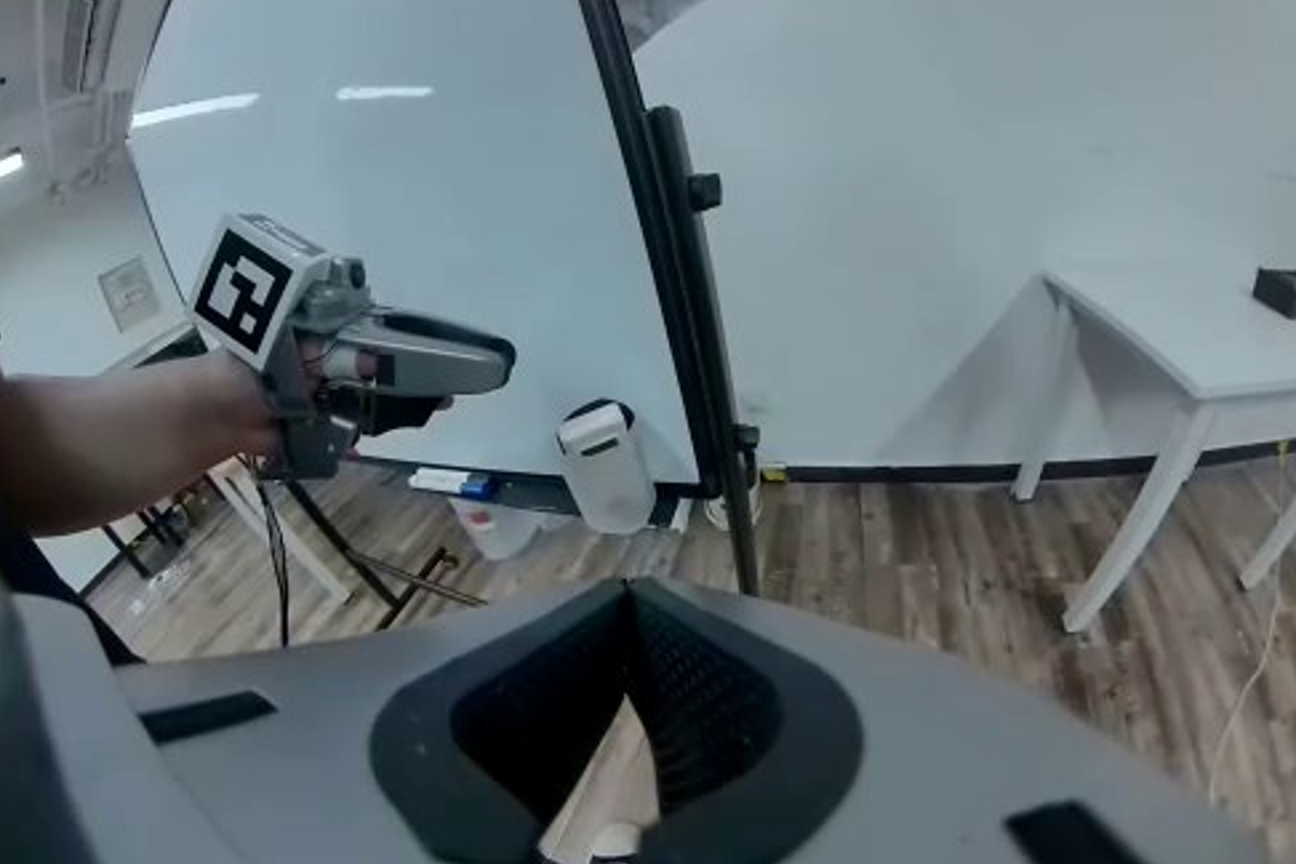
Does the eraser stretch wider than 12 cm? Answer yes or no.
no
What's the distance from my viewpoint to the eraser in centimeters?
Estimated at 32.1 cm.
